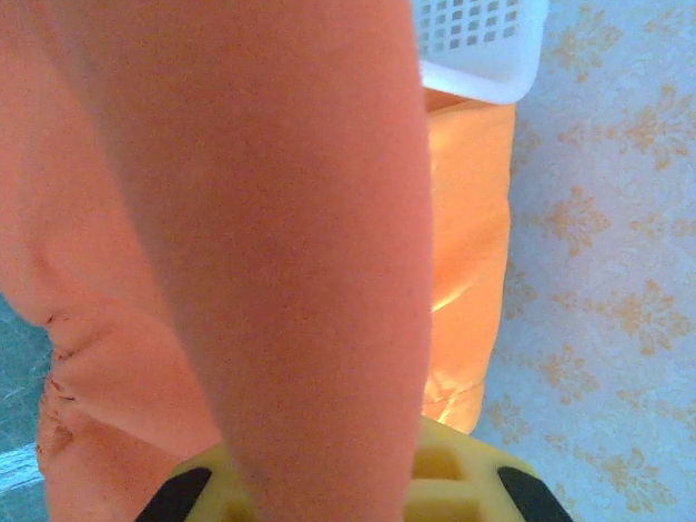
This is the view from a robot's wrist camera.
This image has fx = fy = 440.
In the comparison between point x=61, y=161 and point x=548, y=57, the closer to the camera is point x=61, y=161.
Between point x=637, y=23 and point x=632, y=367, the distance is 26 cm.
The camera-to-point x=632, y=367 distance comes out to 34 cm.
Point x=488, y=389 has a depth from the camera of 46 cm.
